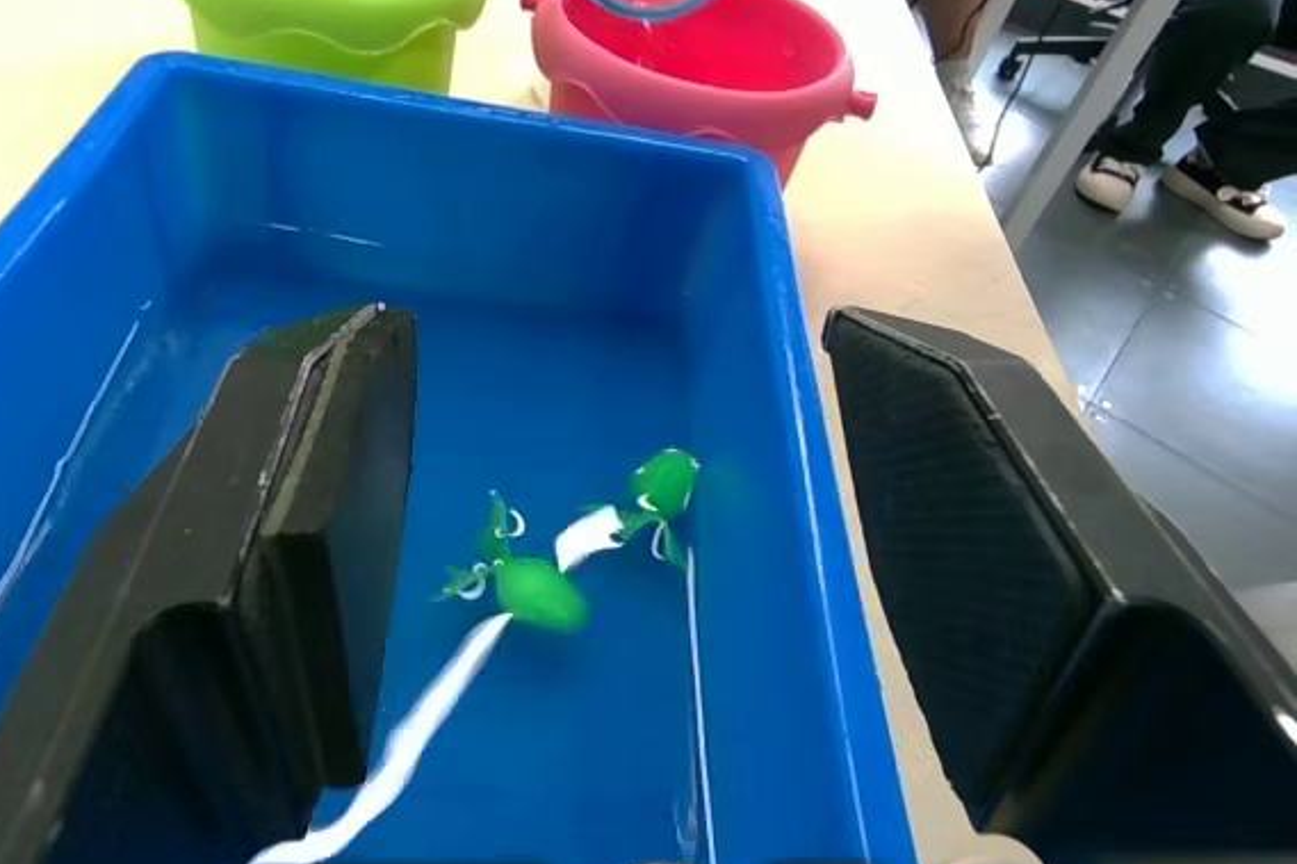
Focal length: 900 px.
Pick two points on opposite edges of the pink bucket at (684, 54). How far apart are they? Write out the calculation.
Physical size ≈ 13.2 cm
Edges: (526, 7), (871, 111)
Size in pixels = √((871 − 526)² + (111 − 7)²) = 360 px
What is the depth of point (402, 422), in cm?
8.5
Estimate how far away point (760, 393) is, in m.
0.21
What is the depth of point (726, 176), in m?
0.27
